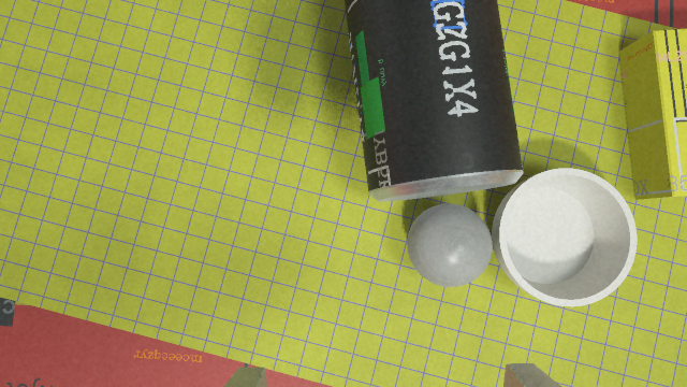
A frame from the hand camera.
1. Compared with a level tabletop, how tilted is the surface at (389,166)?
approximately 50 deg
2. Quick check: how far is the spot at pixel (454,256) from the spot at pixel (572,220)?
approximately 8.9 centimeters
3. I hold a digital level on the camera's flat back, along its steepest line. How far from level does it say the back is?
approximately 4 deg
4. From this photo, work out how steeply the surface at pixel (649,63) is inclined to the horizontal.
approximately 90 deg
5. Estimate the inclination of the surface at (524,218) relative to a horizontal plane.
approximately 0 deg
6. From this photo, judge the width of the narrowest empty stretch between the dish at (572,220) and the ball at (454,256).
approximately 0.3 centimeters
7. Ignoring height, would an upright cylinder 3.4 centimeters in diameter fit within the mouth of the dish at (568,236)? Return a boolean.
true
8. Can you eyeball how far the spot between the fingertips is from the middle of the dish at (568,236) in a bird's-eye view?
approximately 11.0 centimeters
